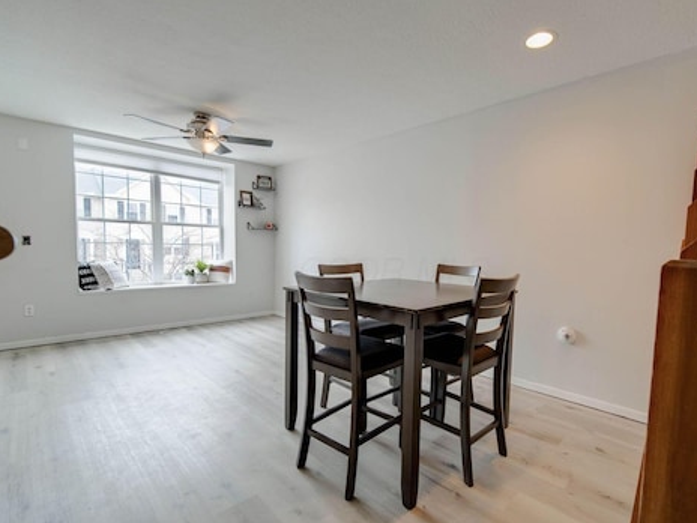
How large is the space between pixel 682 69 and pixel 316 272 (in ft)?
13.5

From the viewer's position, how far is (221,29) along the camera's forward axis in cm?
218

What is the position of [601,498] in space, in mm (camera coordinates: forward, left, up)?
(1489, -1180, -1100)

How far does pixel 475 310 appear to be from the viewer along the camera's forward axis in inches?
61.8

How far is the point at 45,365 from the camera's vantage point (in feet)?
11.7

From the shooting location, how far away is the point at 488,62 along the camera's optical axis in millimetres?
2280

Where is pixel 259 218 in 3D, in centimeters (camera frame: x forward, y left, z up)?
(573, 131, 65)

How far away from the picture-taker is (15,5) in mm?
2122

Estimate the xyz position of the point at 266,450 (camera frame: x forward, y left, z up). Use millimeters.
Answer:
(2052, 438, -1058)

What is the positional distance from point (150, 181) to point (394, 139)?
11.1ft

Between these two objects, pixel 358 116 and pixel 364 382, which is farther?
pixel 358 116

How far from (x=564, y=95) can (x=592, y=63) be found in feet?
1.04

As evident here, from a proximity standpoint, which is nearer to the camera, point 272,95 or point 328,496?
point 328,496

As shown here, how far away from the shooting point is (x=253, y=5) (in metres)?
1.94

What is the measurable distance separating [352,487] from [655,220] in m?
2.40

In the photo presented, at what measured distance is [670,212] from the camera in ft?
6.60

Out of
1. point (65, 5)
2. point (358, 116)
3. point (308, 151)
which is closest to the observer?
point (65, 5)

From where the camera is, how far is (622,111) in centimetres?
221

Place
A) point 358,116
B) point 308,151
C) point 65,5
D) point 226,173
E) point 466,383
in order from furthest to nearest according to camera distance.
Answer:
point 226,173
point 308,151
point 358,116
point 65,5
point 466,383

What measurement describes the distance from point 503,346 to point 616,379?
1.13 metres

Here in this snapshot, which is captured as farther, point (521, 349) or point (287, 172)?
point (287, 172)

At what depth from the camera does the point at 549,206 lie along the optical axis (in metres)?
2.59

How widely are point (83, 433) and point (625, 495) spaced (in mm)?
2963
